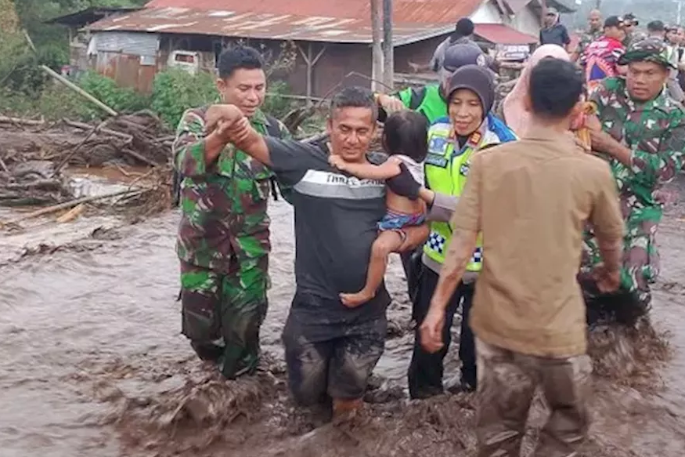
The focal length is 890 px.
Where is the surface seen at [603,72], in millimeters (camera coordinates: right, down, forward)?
(2439, -1454, 8265)

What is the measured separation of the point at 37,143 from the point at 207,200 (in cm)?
1308

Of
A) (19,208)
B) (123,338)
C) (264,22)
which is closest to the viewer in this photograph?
(123,338)

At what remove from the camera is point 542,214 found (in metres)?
3.03

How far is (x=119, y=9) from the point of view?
105 ft

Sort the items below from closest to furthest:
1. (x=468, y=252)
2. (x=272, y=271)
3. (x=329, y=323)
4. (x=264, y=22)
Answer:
(x=468, y=252) → (x=329, y=323) → (x=272, y=271) → (x=264, y=22)

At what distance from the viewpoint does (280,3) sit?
100 ft

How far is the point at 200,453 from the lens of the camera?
4107 mm

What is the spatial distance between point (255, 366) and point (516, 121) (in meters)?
1.87

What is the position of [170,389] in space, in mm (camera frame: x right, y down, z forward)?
(-942, 881, 4893)

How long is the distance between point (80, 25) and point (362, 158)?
33.4 metres

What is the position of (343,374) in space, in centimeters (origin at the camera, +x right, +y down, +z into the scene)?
(0, 64, 393)

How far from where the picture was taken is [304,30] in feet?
86.1

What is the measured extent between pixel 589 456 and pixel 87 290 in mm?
4221

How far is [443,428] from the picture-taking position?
414 cm

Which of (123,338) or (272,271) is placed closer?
(123,338)

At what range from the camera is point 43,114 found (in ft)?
73.5

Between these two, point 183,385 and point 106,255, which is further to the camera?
point 106,255

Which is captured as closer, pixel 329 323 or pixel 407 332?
pixel 329 323

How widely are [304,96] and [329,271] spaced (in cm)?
2291

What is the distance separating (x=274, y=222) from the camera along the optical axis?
30.8ft

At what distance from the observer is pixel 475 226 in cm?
317

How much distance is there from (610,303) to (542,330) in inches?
88.7
